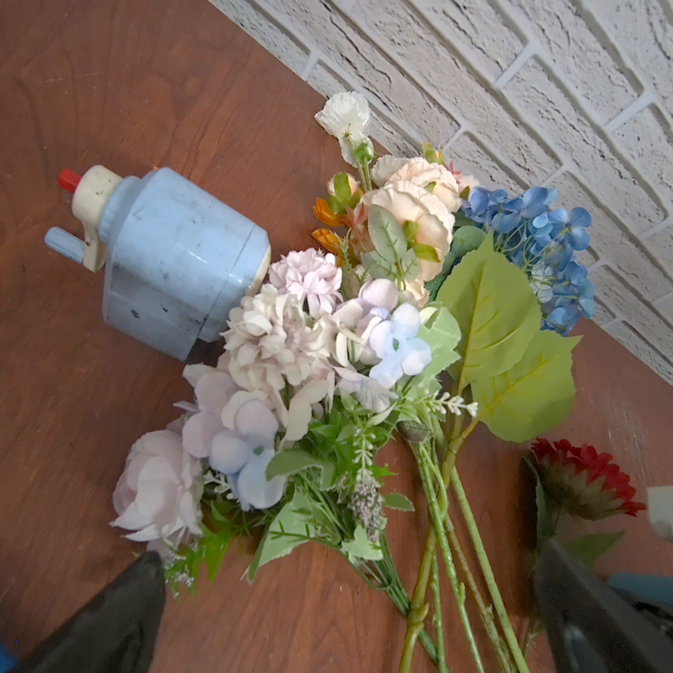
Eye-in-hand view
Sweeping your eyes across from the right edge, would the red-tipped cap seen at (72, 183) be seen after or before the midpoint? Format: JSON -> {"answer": "after"}
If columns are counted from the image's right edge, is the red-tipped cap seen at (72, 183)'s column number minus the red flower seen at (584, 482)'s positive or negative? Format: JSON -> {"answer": "positive"}
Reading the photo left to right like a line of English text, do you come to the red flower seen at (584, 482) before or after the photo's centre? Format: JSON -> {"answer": "after"}
